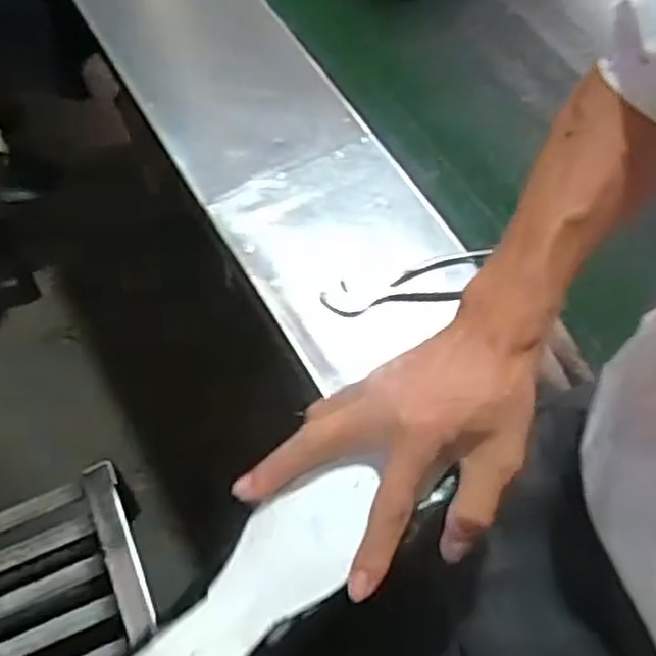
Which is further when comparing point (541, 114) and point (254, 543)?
point (541, 114)

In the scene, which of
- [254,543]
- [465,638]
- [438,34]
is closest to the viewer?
[254,543]

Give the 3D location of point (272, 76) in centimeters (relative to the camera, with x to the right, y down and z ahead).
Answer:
(-6.8, -31.0, 88.1)

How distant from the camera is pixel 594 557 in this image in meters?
0.507

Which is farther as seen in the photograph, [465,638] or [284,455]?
[465,638]

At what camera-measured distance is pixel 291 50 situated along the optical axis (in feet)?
2.952

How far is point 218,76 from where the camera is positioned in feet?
2.859

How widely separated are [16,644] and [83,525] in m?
0.163

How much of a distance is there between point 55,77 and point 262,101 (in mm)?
467

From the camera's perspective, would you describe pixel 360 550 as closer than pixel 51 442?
Yes

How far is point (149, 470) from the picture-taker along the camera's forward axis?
1360 mm

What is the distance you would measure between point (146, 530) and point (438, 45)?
0.911 m

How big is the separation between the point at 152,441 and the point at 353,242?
0.757 metres

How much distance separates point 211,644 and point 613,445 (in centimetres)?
25.7

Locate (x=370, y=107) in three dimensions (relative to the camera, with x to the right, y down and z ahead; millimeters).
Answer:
(52, -273, 893)

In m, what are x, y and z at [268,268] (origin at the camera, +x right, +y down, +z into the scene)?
(-0.063, -0.065, 0.783)

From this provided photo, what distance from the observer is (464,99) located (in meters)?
0.927

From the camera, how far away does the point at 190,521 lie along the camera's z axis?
1316 millimetres

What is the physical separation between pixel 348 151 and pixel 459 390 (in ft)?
1.656

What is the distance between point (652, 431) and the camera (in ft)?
1.337

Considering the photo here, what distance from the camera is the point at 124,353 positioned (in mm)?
1481

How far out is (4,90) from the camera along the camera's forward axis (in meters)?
1.123

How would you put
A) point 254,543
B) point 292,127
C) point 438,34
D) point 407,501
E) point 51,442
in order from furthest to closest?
point 51,442 > point 438,34 > point 292,127 > point 254,543 > point 407,501
